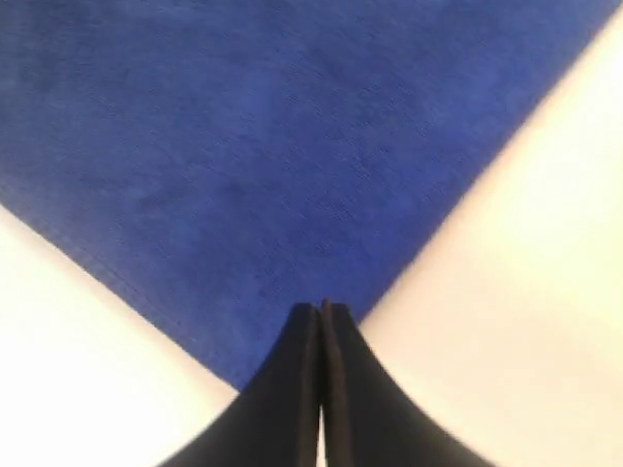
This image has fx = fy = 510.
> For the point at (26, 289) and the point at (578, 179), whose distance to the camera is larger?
the point at (578, 179)
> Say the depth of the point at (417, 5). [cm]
21.1 cm
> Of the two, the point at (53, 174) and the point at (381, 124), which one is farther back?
the point at (381, 124)
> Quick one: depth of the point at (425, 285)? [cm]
21.7 cm
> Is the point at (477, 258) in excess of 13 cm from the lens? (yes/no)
yes
